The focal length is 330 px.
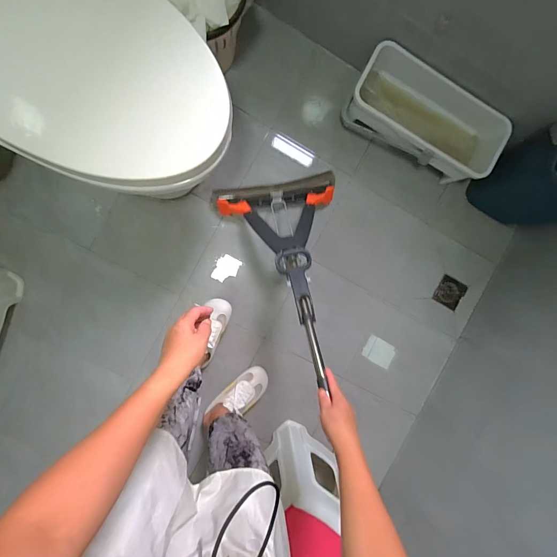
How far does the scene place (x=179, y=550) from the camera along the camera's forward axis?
21.18 inches

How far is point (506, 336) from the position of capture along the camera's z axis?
1.054 metres

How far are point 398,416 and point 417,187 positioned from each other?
77.7 cm

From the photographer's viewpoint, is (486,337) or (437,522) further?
(486,337)

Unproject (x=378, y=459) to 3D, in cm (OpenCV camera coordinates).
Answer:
(33.0, 59.6, 106.7)

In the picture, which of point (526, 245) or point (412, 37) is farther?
point (526, 245)

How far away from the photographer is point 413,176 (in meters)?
1.049

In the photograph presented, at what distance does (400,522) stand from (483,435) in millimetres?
356

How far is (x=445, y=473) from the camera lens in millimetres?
861

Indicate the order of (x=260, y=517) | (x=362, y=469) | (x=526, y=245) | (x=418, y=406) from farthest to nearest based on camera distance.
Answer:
(x=418, y=406), (x=526, y=245), (x=260, y=517), (x=362, y=469)

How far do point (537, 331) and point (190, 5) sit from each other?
1280mm

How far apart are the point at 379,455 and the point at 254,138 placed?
3.622 ft

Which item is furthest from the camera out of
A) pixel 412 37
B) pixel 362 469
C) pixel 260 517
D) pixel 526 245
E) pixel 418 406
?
pixel 418 406

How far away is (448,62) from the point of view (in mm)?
898

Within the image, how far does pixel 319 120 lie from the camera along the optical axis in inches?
40.57

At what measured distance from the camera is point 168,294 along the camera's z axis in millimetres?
1040

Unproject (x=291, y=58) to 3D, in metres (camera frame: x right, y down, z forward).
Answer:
(0.040, -0.666, 0.980)

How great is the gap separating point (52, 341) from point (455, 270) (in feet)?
4.341

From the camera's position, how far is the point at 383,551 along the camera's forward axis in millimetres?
376

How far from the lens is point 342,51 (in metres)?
0.955

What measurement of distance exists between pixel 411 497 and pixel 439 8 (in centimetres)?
133.3

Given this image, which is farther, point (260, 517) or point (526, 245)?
point (526, 245)

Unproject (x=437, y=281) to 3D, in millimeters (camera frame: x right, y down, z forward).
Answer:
(560, 11, 1130)
